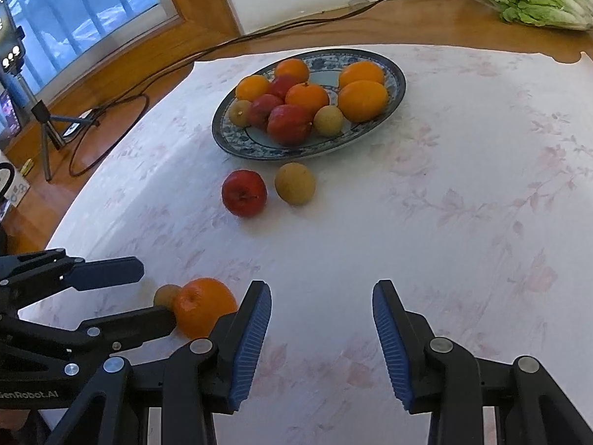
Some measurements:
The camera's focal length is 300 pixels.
<question>Pick the farther one: the red apple at (244, 194) or the blue patterned plate.</question>
<answer>blue patterned plate</answer>
<question>Would the red apple at (244, 194) go between two walls 0.01 m apart? Yes or no?</question>
<answer>no</answer>
<question>Give the 3D distance separating the red apple at (244, 194) and the blue patterned plate at (250, 143). Report lengths in metres.</question>
<answer>0.076</answer>
